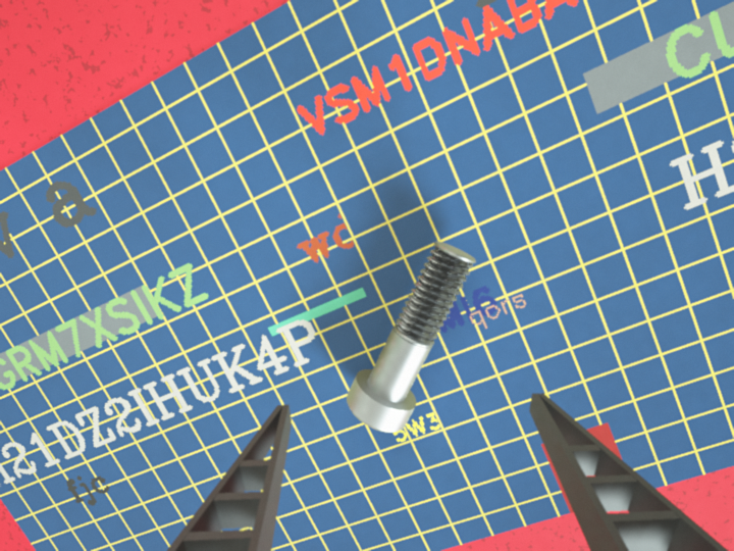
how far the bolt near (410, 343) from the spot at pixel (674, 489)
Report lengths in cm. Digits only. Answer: 12.7
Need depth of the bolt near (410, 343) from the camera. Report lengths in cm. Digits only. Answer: 15.3
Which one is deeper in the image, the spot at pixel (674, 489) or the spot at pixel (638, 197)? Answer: spot at pixel (674, 489)
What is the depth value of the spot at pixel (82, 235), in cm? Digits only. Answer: 17.9
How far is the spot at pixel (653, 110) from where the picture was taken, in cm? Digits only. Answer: 14.6
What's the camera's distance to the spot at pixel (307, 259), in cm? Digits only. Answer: 17.1
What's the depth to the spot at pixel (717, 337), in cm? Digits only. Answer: 16.1
